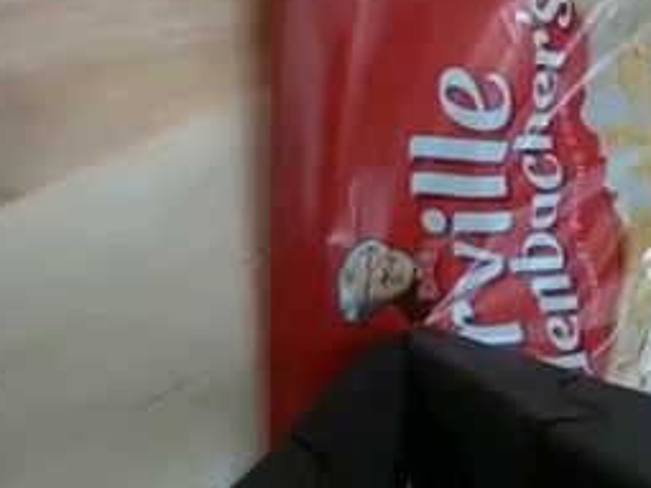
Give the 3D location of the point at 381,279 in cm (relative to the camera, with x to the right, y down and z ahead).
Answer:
(0.7, 0.4, 10.0)

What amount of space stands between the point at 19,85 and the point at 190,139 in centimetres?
1.9

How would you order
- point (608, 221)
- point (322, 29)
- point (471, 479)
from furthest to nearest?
point (608, 221)
point (322, 29)
point (471, 479)

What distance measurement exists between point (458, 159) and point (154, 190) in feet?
0.125

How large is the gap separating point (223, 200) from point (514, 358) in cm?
3.7

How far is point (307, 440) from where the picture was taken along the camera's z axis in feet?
0.246

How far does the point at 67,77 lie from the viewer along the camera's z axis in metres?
0.082

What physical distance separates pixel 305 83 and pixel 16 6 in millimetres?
32

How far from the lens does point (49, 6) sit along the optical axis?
0.268 ft

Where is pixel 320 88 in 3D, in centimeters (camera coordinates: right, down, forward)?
(-0.1, -1.8, 9.4)

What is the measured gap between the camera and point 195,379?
0.094 m

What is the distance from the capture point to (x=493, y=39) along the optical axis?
103mm

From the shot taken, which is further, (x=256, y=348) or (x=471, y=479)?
(x=256, y=348)

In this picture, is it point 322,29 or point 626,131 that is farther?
point 626,131

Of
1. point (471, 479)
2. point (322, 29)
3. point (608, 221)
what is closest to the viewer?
point (471, 479)

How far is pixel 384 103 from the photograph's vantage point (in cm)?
9.7

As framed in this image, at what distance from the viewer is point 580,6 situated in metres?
0.110

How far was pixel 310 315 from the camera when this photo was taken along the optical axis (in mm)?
97

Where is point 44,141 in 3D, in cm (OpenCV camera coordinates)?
(-2.8, -1.0, 8.1)

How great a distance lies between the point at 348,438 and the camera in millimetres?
75

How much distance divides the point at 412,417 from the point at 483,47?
4.6cm

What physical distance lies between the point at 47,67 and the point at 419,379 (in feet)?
0.167
